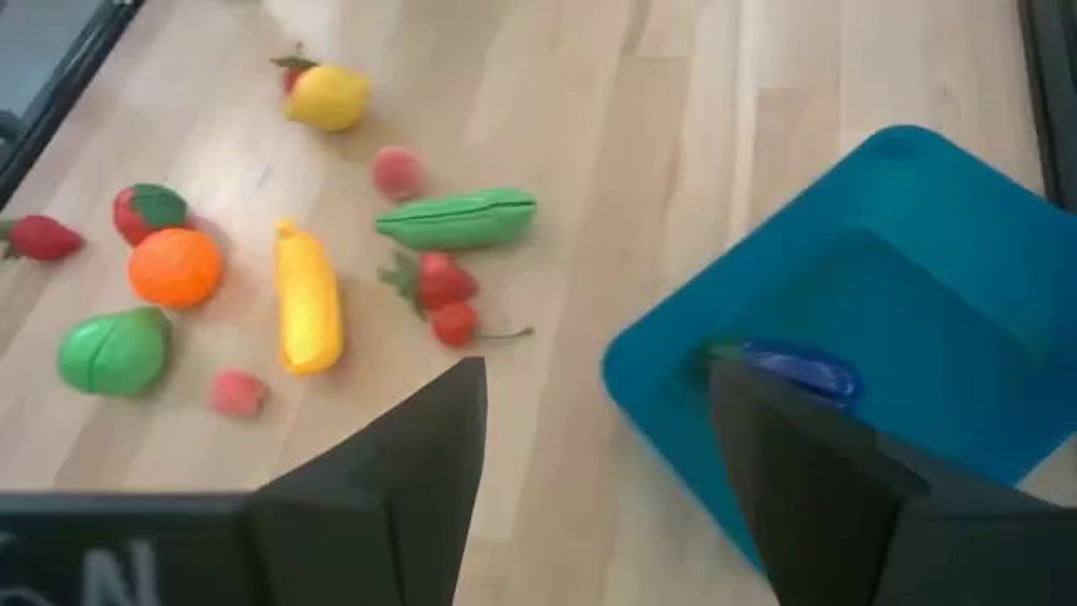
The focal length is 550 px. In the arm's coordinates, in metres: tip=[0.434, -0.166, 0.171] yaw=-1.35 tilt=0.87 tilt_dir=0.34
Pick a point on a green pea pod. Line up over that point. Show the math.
Green pea pod: at (477, 219)
Where the gripper would land: (610, 516)
Gap right in the image ≈ -0.067 m
Gap up in the image ≈ 0.159 m
Image right, in the arm's axes = (cos(yaw), sin(yaw)) = (cos(-1.35), sin(-1.35)) = (0.219, -0.976)
Image up, in the arm's axes = (-sin(yaw), cos(yaw)) = (0.976, 0.219)
Move = gap right × image right + gap up × image up = -0.067 × (0.219, -0.976) + 0.159 × (0.976, 0.219) = (0.141, 0.100) m
New position = tip + move = (0.434, -0.166) + (0.141, 0.100) = (0.575, -0.066) m
Distance to move = √(0.141² + 0.100²) = 0.173 m
Already lined up (within 0.02 m)? 0.173 ≥ 0.02, so no
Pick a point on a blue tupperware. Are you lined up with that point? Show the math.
Blue tupperware: at (906, 271)
Where the gripper would land: (610, 516)
Gap right in the image ≈ 0.162 m
Gap up in the image ≈ 0.115 m
Image right, in the arm's axes = (cos(yaw), sin(yaw)) = (cos(-1.35), sin(-1.35)) = (0.219, -0.976)
Image up, in the arm's axes = (-sin(yaw), cos(yaw)) = (0.976, 0.219)
Move = gap right × image right + gap up × image up = 0.162 × (0.219, -0.976) + 0.115 × (0.976, 0.219) = (0.148, -0.133) m
New position = tip + move = (0.434, -0.166) + (0.148, -0.133) = (0.582, -0.299) m
Distance to move = √(0.148² + (-0.133)²) = 0.199 m
Lined up (within 0.02 m)? 0.199 ≥ 0.02, so no
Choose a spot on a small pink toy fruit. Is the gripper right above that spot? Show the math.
Small pink toy fruit: at (397, 167)
Where the gripper would land: (610, 516)
Gap right in the image ≈ -0.121 m
Gap up in the image ≈ 0.205 m
Image right, in the arm's axes = (cos(yaw), sin(yaw)) = (cos(-1.35), sin(-1.35)) = (0.219, -0.976)
Image up, in the arm's axes = (-sin(yaw), cos(yaw)) = (0.976, 0.219)
Move = gap right × image right + gap up × image up = -0.121 × (0.219, -0.976) + 0.205 × (0.976, 0.219) = (0.174, 0.163) m
New position = tip + move = (0.434, -0.166) + (0.174, 0.163) = (0.608, -0.003) m
Distance to move = √(0.174² + 0.163²) = 0.238 m
Lined up (within 0.02 m)? 0.238 ≥ 0.02, so no
